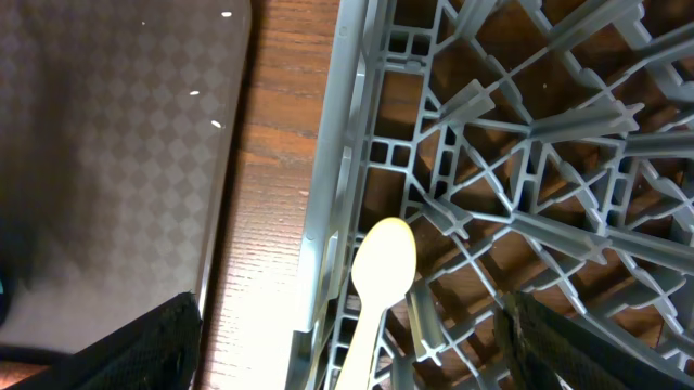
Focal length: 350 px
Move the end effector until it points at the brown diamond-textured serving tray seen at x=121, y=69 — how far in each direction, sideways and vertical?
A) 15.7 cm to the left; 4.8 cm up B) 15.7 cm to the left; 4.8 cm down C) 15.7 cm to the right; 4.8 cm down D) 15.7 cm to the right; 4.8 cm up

A) 15.7 cm to the left; 4.8 cm up

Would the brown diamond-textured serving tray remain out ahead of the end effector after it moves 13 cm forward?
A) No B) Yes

B) Yes

